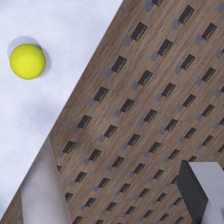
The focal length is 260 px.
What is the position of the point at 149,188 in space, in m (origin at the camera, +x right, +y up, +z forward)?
(0.257, -0.537, 1.872)

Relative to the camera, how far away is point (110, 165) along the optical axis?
64.32 inches

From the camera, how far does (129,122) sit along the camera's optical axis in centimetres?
151.7

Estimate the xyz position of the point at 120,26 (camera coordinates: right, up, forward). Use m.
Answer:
(0.038, 0.394, 1.216)

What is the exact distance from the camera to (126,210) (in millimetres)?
1907

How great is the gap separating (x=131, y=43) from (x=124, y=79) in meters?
0.188

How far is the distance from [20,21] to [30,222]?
1.144ft

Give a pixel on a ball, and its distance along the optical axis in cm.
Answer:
[27, 61], 26.2 cm

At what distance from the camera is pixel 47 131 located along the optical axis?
1.173ft

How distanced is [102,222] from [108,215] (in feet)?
0.230

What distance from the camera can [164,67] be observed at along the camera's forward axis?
4.647ft

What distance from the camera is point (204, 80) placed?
1.559 metres

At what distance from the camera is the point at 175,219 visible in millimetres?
2188

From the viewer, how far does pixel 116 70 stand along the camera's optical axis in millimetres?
1321
